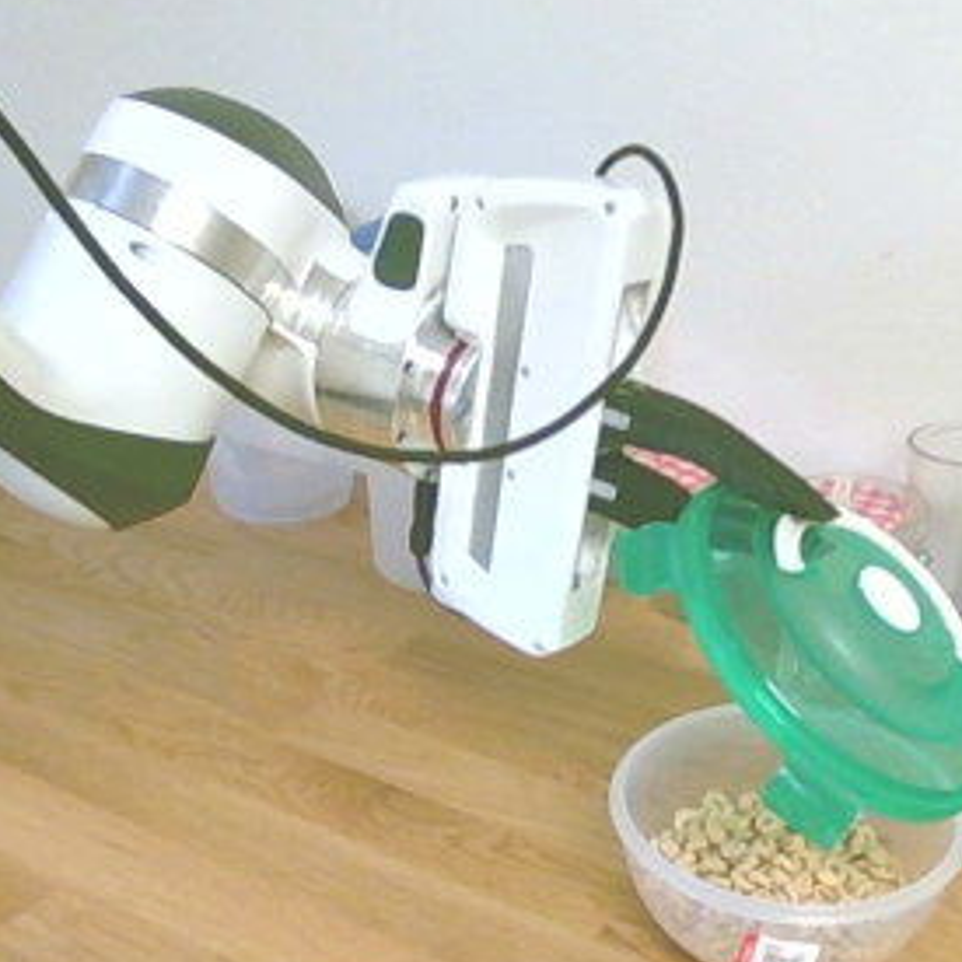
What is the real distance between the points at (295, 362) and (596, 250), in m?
0.149
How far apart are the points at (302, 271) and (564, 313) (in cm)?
11.9
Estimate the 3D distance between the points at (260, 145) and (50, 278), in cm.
9.5
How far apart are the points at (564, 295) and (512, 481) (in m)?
0.082
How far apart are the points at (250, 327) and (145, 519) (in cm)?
8.8
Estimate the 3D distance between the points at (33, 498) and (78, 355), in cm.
6.0
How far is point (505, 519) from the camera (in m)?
0.573
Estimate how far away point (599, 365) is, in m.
0.526
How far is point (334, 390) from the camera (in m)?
0.570
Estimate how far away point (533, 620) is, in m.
0.582
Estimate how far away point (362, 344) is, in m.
0.557
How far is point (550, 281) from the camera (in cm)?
52.1
